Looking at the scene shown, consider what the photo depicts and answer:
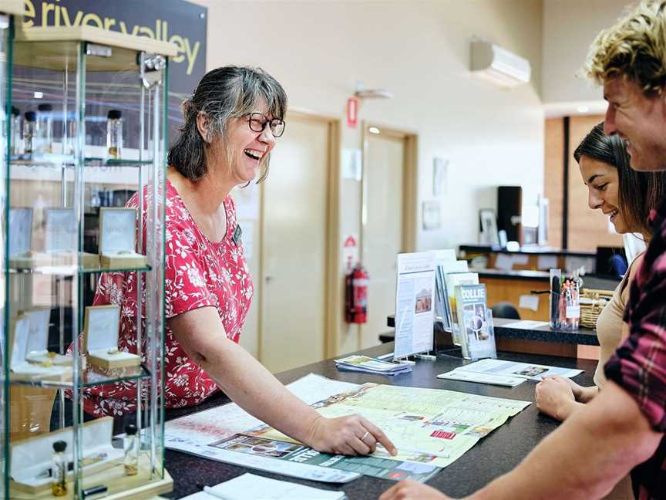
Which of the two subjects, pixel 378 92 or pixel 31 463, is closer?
pixel 31 463

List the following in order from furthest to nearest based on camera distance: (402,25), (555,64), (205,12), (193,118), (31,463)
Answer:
(555,64) → (402,25) → (205,12) → (193,118) → (31,463)

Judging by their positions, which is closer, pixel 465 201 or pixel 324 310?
pixel 324 310

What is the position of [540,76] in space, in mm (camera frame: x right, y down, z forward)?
(2809, -2351, 10258)

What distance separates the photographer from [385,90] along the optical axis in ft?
20.9

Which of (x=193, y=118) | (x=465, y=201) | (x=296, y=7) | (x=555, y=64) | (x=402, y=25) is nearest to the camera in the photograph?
(x=193, y=118)

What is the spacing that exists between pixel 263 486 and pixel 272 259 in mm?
4234

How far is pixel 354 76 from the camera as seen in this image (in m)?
6.22

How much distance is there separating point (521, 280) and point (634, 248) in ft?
3.87

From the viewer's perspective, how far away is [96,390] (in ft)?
4.94

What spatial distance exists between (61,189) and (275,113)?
2.79 ft

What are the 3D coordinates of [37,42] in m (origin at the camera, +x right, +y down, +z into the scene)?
(-0.47, -0.33, 1.21)

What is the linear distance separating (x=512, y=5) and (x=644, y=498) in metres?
9.06

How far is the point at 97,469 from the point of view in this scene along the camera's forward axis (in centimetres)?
125

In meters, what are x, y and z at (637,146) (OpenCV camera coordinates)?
(0.43, -0.15, 1.07)

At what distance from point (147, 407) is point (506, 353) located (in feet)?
5.95

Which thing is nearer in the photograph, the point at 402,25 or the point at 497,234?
the point at 402,25

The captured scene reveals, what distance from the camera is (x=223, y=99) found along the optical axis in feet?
6.23

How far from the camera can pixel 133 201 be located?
1450mm

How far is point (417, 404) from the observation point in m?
1.92

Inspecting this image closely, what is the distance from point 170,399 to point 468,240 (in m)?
7.02

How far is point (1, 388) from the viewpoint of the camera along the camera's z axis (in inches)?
46.8

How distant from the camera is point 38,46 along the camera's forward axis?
1222 millimetres
